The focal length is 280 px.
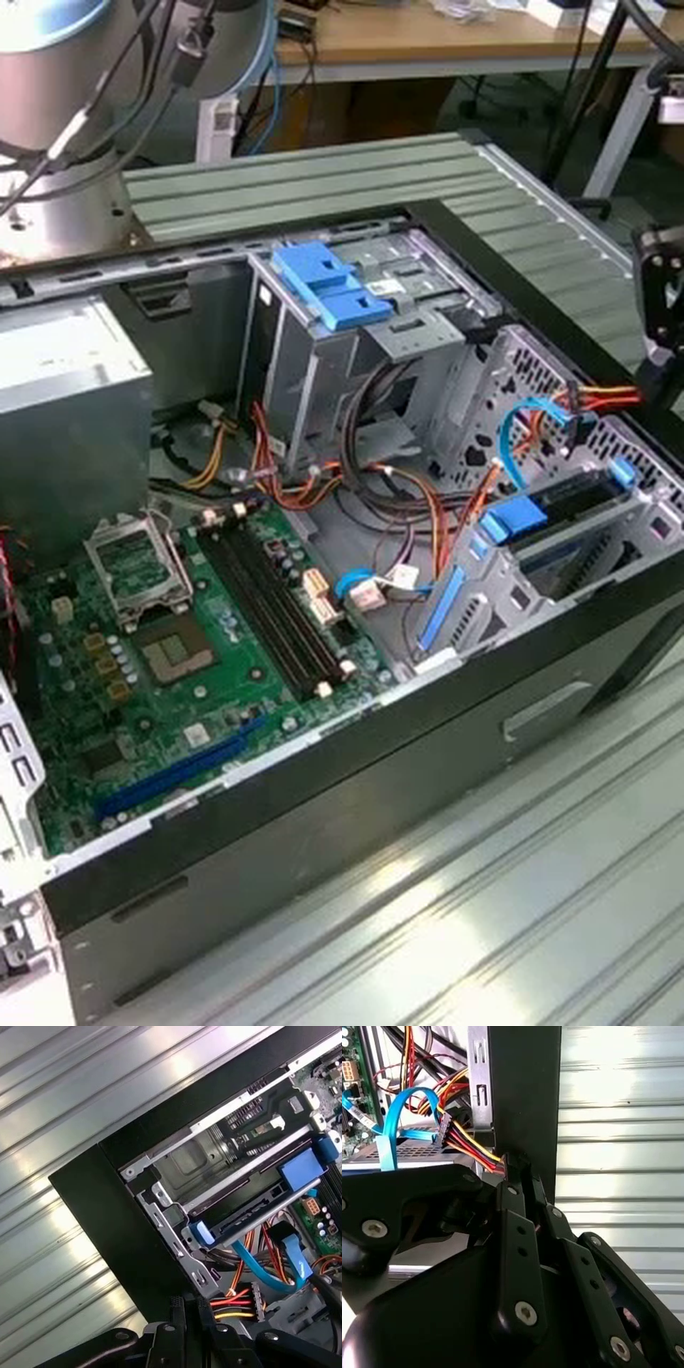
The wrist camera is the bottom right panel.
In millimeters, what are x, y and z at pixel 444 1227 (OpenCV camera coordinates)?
(-28, 12, 112)

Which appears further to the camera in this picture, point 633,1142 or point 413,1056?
point 633,1142

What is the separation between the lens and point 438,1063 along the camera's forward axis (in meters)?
0.239

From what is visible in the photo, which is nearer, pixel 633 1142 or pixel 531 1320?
pixel 531 1320

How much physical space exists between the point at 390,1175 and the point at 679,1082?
0.324 meters

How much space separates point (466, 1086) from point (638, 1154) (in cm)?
22.1

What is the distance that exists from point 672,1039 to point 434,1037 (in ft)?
0.780

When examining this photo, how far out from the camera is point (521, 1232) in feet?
0.308

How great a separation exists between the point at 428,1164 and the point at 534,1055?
0.335 ft

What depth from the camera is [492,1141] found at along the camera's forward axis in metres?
0.166

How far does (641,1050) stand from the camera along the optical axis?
290 millimetres

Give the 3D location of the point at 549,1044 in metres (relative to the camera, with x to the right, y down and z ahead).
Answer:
(0.018, -0.074, 0.138)

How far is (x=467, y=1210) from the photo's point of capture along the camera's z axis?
0.115m

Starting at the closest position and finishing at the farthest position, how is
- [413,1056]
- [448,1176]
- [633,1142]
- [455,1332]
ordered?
[455,1332] < [448,1176] < [413,1056] < [633,1142]

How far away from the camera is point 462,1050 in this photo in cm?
28.1

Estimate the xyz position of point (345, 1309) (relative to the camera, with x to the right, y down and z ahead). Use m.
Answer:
(-0.038, 0.026, 0.062)

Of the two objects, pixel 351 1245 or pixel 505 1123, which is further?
pixel 505 1123

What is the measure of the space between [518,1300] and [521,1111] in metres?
0.112

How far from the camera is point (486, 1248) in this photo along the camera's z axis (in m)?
0.089

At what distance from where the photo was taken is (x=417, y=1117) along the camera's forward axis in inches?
12.38

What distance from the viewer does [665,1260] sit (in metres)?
0.413

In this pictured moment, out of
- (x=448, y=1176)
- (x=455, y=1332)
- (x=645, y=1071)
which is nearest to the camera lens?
(x=455, y=1332)

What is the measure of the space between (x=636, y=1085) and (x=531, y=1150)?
0.209 meters
